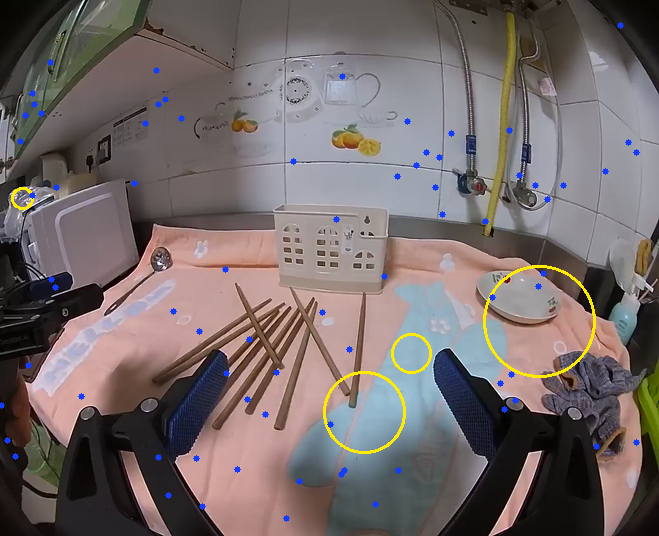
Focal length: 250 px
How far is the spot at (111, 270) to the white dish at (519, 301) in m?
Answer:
0.923 m
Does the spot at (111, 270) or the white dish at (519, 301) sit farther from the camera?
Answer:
The spot at (111, 270)
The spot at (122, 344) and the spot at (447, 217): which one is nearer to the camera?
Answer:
The spot at (122, 344)
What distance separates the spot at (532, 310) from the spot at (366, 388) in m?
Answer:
0.352 m
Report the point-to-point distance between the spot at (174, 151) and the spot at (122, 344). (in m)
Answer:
0.481 m
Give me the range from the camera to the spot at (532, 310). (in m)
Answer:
0.353 m
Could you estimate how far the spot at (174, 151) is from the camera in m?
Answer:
0.497 m
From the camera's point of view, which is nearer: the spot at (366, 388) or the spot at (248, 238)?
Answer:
The spot at (366, 388)
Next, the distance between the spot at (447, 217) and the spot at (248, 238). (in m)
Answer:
0.440 m
